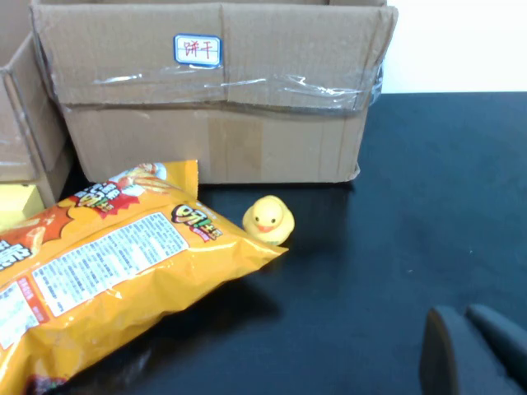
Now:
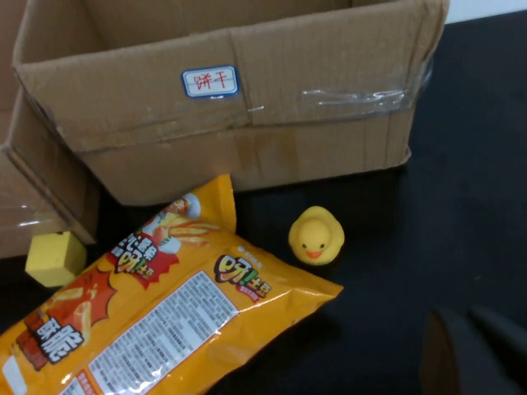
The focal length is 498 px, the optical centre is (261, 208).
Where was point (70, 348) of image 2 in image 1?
[16, 260]
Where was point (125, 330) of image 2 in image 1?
[75, 248]
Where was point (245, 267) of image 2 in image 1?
[201, 215]
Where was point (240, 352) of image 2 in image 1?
[183, 288]
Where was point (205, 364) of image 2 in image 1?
[147, 288]
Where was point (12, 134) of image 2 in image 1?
[13, 64]
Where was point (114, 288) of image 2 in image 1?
[71, 217]
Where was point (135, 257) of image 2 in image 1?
[97, 196]
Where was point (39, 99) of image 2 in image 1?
[45, 40]
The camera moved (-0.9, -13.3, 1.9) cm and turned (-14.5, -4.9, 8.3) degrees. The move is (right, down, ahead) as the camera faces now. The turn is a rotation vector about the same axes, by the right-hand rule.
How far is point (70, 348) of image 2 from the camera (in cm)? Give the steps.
Match in image 1: (16, 260)
Lens distortion: small
Corrected for the turn = (16, 260) rotated by (14.5, 4.9, -8.3) degrees = (68, 165)
Parallax in y = 165 - 348 = -183 px
Pixels from centre = 165 - 208 = -43 px
Depth = (focal length * move down - pixels from centre * move ahead) / parallax = (498 * (-13.3) - (-43) * 1.9) / (-183) = (-6623.4 - (-81.7)) / (-183) = -6541.7 / (-183) = 35.7 cm
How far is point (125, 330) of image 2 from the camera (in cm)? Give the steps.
Match in image 1: (75, 248)
Lens distortion: small
Corrected for the turn = (75, 248) rotated by (14.5, 4.9, -8.3) degrees = (120, 145)
Parallax in y = 145 - 330 = -185 px
Pixels from centre = 145 - 208 = -63 px
Depth = (focal length * move down - pixels from centre * move ahead) / parallax = (498 * (-13.3) - (-63) * 1.9) / (-185) = (-6623.4 - (-119.7)) / (-185) = -6503.7 / (-185) = 35.2 cm
